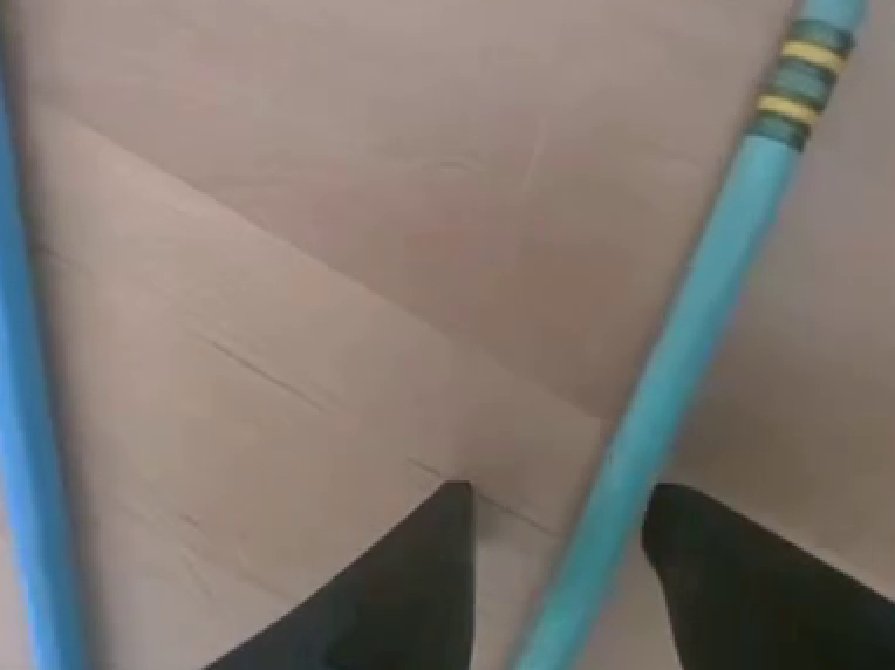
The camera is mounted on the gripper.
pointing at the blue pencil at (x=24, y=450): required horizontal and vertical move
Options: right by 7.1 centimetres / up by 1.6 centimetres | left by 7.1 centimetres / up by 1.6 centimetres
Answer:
left by 7.1 centimetres / up by 1.6 centimetres
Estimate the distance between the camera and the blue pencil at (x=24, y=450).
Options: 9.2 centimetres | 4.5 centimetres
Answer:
9.2 centimetres
